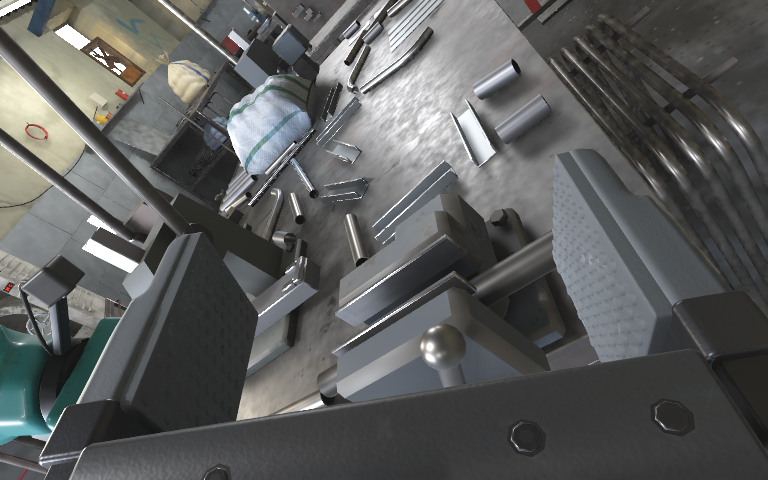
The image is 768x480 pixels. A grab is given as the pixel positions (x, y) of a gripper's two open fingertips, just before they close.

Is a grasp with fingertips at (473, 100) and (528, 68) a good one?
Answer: Yes

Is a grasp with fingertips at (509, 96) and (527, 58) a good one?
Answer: No

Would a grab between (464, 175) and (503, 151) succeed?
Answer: No

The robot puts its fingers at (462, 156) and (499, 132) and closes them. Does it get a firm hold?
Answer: Yes

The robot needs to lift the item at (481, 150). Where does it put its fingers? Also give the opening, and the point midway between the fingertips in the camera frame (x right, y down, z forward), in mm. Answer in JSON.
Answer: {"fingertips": [[459, 146], [490, 120]], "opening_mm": 52, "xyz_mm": [119, -139, 590]}

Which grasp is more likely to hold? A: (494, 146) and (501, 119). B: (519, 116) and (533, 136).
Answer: B

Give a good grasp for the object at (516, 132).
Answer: [[498, 144], [556, 102]]

